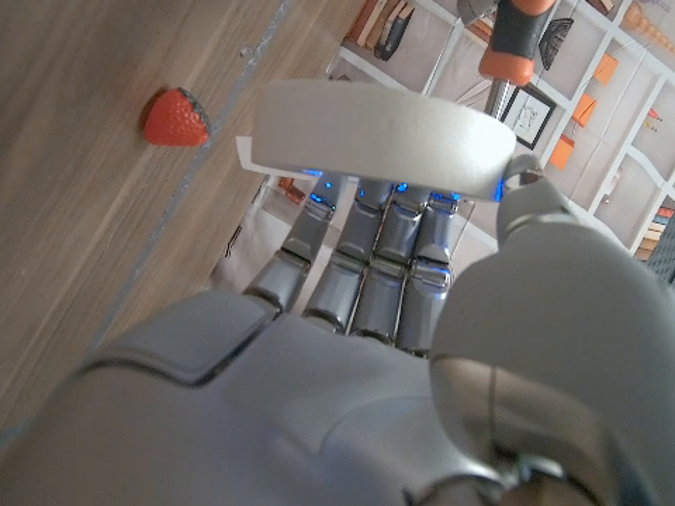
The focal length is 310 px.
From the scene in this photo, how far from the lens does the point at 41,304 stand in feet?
0.952

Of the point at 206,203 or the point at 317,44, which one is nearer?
the point at 206,203

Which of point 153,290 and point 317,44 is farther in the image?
point 317,44

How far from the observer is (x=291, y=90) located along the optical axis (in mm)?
104

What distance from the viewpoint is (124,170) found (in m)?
0.294

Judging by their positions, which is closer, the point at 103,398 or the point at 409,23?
the point at 103,398

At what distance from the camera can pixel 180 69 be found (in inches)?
11.38

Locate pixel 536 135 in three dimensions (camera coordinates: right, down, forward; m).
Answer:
(0.440, -0.240, 0.636)

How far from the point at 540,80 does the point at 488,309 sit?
79.7 centimetres

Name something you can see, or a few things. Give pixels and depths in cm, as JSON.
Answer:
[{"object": "toy strawberry", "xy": [177, 118], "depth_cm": 27.5}]

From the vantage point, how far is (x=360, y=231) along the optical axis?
0.135 meters

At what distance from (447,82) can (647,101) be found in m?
0.477

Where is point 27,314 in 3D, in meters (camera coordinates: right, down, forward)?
(-0.235, 0.045, 0.282)

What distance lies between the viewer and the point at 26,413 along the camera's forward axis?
0.350m

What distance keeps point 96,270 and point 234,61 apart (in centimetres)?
23.1

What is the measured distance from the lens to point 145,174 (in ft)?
1.054

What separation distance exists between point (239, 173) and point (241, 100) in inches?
5.20

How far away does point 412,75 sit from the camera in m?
0.636
